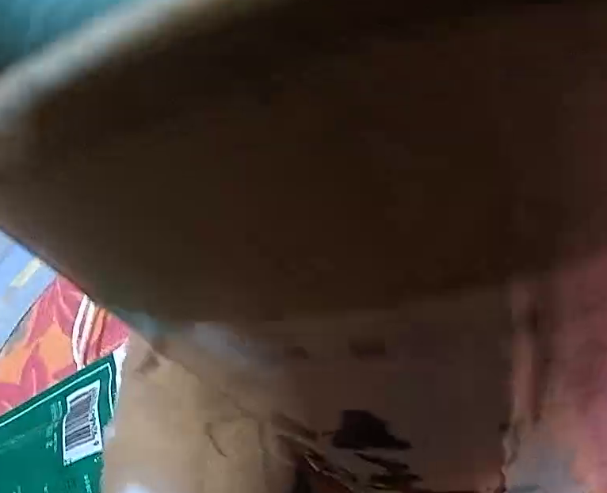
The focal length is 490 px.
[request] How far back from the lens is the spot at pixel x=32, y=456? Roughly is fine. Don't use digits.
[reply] one hundred thirty-six millimetres
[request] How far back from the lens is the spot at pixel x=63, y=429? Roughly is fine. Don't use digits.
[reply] one hundred forty millimetres
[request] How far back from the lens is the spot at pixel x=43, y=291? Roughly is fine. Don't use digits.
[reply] two hundred forty-three millimetres
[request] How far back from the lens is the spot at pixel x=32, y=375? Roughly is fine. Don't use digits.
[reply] two hundred three millimetres
